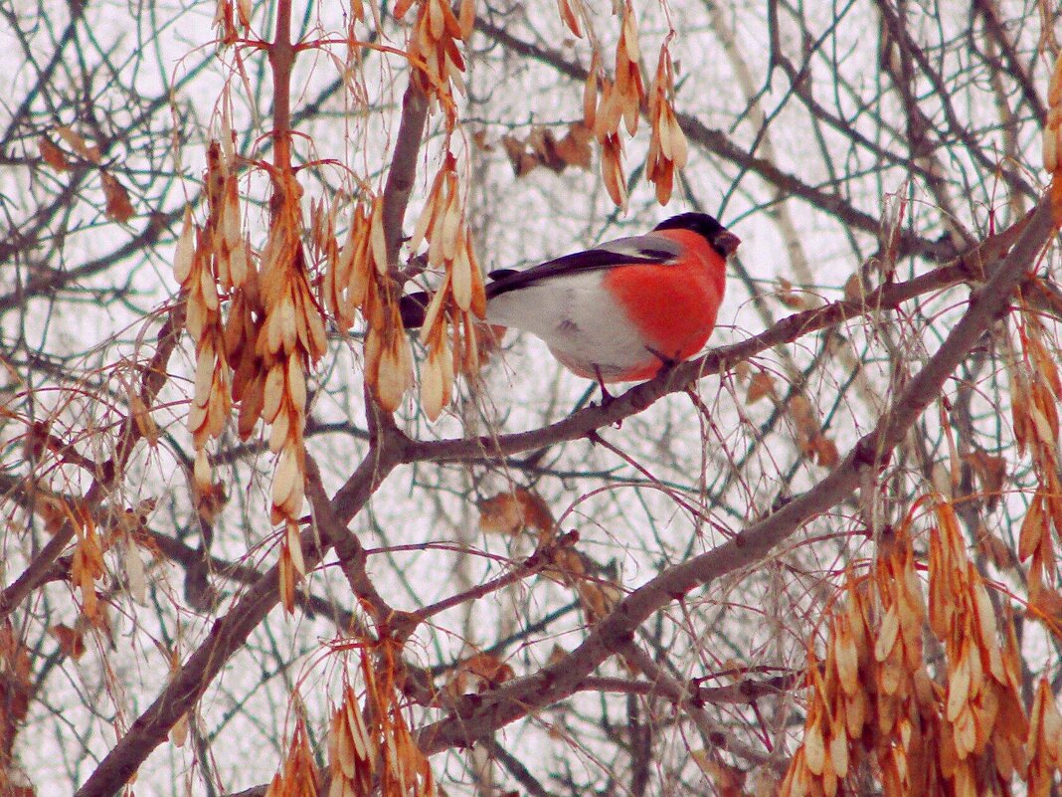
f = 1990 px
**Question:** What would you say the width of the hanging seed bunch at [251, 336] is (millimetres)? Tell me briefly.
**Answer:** 57 millimeters or so.

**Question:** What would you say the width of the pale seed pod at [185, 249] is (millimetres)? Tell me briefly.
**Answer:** 8 millimeters or so.

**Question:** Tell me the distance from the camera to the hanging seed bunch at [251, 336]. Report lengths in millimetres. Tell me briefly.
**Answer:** Depth: 892 millimeters.

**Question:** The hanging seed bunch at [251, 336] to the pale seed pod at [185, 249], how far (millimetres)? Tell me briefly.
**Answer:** Close to 53 millimeters.

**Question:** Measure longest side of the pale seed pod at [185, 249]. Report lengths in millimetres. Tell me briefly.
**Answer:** Looks like 36 millimeters.

